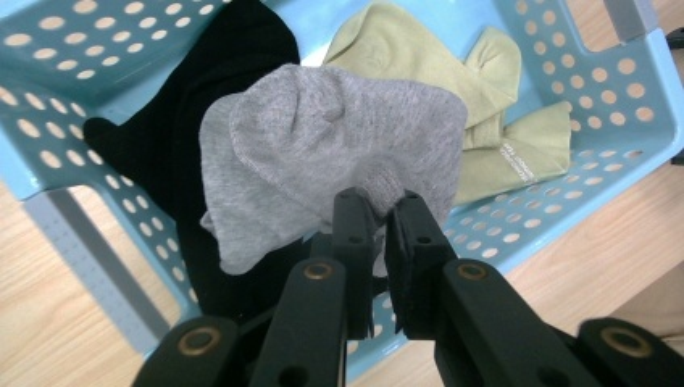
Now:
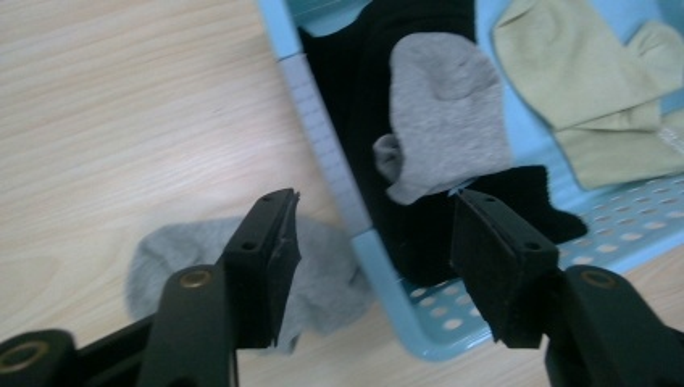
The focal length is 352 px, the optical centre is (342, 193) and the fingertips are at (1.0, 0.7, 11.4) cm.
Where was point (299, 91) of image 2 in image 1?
[52, 229]
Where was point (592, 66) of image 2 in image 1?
[431, 89]
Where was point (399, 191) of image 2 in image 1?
[226, 267]
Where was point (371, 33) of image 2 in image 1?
[180, 103]
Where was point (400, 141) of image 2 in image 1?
[213, 223]
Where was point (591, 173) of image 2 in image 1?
[445, 194]
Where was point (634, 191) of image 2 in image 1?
[483, 208]
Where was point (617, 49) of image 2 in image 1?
[454, 66]
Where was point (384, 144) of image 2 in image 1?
[207, 220]
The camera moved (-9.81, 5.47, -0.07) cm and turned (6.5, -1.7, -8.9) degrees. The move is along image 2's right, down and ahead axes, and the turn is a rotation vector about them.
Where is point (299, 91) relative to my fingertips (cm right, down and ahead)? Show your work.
Match in image 1: (52, 229)
Lens distortion: small
Without the rotation = (52, 229) rotated by (-6.5, 1.7, 8.9) degrees = (61, 224)
Shift in x = 61 - 299 = -238 px
Pixels from centre = 61 - 342 = -281 px
Depth = (focal length * move right - pixels from centre * move ahead) / shift = (352 * (-9.81) - (-281) * (-0.07)) / (-238) = (-3453.12 - 19.67) / (-238) = -3472.79 / (-238) = 14.6 cm
Right of the camera = (x - centre x) * depth / focal length = (299 - 342) * 14.6 / 352 = -1.8 cm
Down from the camera = (y - centre y) * depth / focal length = (91 - 193) * 14.6 / 352 = -4.2 cm
From the fingertips = (right, down, depth) - fingertips = (-1.8, -4.2, 14.6) - (1.0, 0.7, 11.4) = (-2.8, -4.9, 3.2) cm
Would closing now pinch that exact spot? no
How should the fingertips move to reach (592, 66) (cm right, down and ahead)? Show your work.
Match in image 1: (431, 89)
Lens distortion: small
Without the rotation = (431, 89) rotated by (-6.5, 1.7, 8.9) degrees = (452, 146)
Shift in x = 452 - 592 = -140 px
Pixels from centre = 452 - 342 = 110 px
Depth = (focal length * move right - pixels from centre * move ahead) / shift = (352 * (-9.81) - 110 * (-0.07)) / (-140) = (-3453.12 - (-7.7)) / (-140) = -3445.42 / (-140) = 24.6 cm
Right of the camera ≈ 17.8 cm
Down from the camera ≈ -9.0 cm
From the fingertips = (right, down, depth) - fingertips = (17.8, -9.0, 24.6) - (1.0, 0.7, 11.4) = (16.8, -9.7, 13.2) cm
Would closing now pinch that exact spot? no
